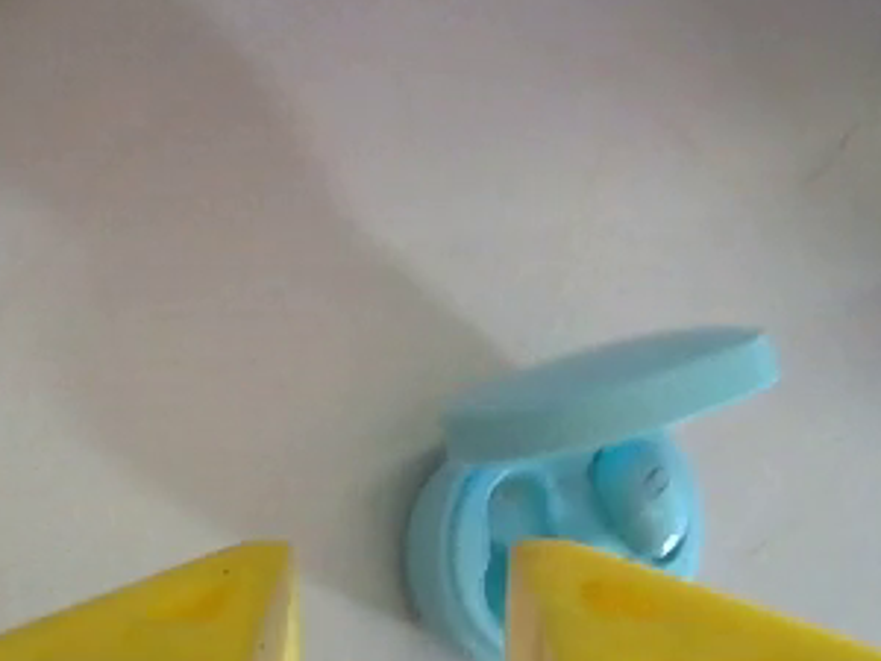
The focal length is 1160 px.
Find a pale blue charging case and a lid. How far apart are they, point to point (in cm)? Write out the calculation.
Pale blue charging case: pixel (568, 433), depth: about 16.6 cm
Lid: pixel (612, 392), depth: about 16.7 cm
Gap in the image plane: about 0.9 cm
Depth gap = 16.7 - 16.6 = 0.1 cm
Distance = sqrt(gap in the image plane^2 + depth gap^2) = sqrt(0.9^2 + 0.1^2) = 0.9 cm
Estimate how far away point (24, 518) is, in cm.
16.7
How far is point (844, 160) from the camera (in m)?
0.29
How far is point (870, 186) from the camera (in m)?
0.30
